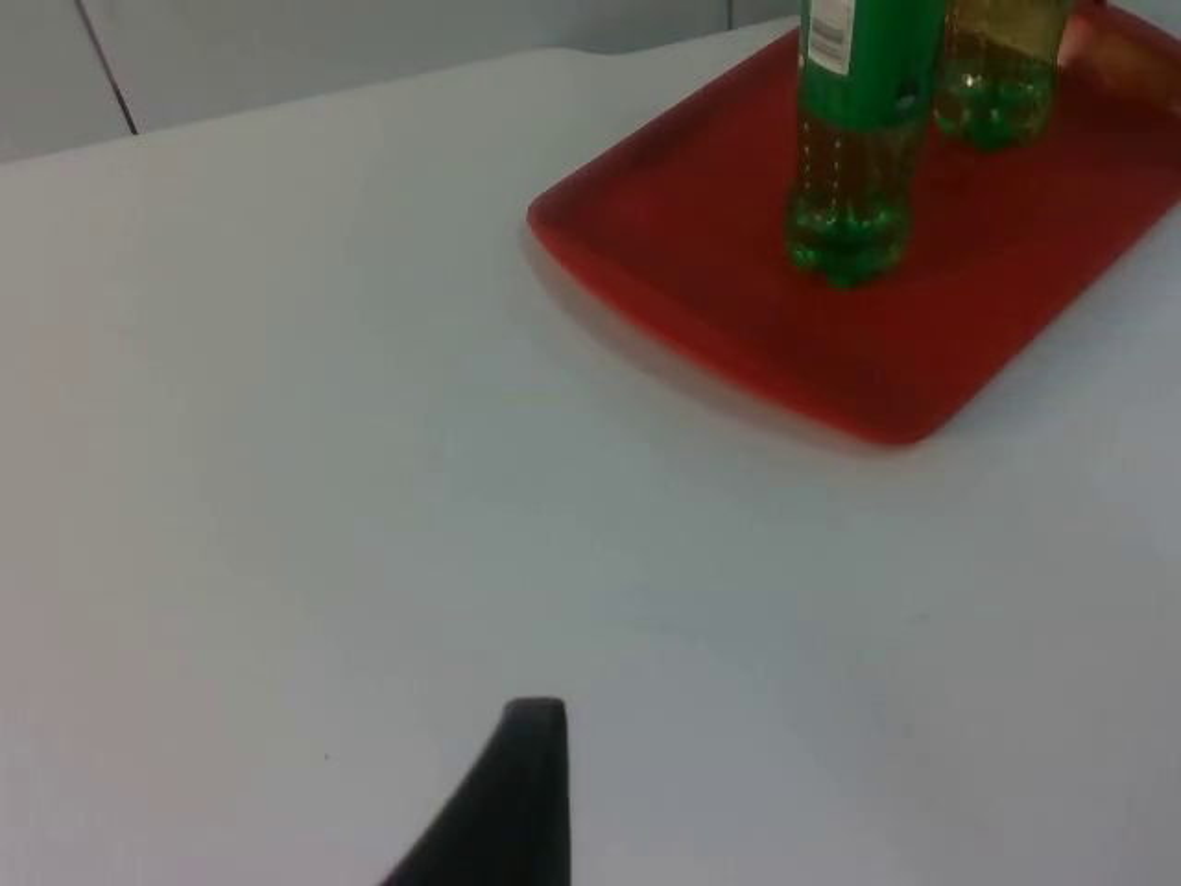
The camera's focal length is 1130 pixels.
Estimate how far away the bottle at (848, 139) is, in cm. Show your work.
Real span ≈ 5.5 cm
Edges: (798, 136), (920, 145)
Apparent span = √((920 − 798)² + (145 − 136)²) = 122 px
Distance = focal length × real span ÷ apparent span = 1130 × 5.5 ÷ 122 = 50.9 cm
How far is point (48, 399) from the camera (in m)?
0.563
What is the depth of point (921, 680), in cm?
43.7
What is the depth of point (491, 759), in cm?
10.1
